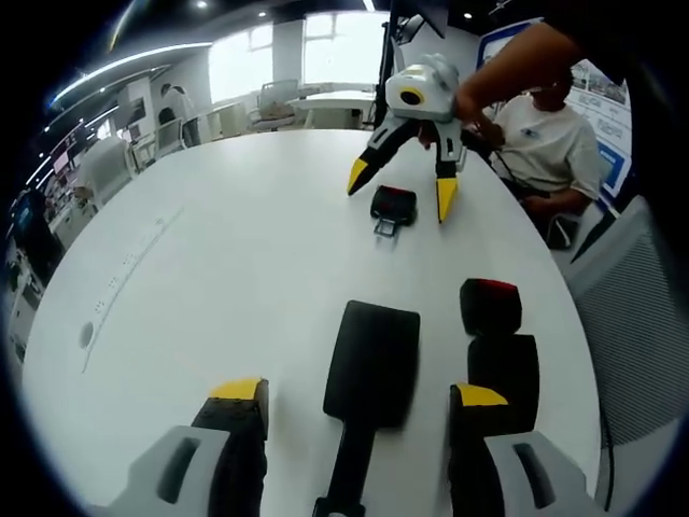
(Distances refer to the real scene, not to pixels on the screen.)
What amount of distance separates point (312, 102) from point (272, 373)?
1962 millimetres

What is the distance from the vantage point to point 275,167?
370mm

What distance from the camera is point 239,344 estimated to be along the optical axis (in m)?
0.16

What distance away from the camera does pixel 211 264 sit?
209mm

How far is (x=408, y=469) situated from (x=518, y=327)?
0.14 meters

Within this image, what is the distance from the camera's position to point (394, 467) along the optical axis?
107 millimetres

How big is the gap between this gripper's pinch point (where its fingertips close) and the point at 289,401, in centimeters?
5.7

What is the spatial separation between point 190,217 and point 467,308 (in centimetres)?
36.7

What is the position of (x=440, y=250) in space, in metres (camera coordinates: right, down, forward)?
(0.094, -0.030, 0.236)

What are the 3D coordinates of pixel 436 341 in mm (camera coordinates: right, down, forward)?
(65, 51, 167)

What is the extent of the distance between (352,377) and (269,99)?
9.201ft

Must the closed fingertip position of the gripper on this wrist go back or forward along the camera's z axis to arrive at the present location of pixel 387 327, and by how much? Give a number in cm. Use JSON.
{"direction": "forward", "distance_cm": 3.2}

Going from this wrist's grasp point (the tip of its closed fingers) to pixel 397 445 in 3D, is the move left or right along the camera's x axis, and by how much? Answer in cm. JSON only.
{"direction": "right", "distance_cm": 2.5}

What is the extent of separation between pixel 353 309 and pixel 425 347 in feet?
0.21

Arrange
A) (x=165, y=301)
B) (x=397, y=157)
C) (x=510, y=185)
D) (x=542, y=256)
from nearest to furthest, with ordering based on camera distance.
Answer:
(x=165, y=301)
(x=542, y=256)
(x=397, y=157)
(x=510, y=185)

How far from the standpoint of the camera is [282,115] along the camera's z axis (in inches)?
73.82

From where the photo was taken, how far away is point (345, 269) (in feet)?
0.69

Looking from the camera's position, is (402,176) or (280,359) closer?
(280,359)

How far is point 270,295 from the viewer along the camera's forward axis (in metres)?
0.19

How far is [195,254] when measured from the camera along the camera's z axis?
8.59 inches

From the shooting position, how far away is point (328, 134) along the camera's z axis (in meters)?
0.53

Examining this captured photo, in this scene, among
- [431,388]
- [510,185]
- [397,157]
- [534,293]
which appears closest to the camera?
[431,388]

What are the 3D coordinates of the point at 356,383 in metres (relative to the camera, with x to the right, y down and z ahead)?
(0.002, 0.062, 0.124)

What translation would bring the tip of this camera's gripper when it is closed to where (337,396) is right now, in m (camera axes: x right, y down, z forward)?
(-0.013, 0.011, 0.004)

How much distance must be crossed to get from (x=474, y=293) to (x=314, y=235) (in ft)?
0.56

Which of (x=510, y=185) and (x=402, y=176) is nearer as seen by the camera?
(x=402, y=176)

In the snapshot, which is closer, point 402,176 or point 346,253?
point 346,253
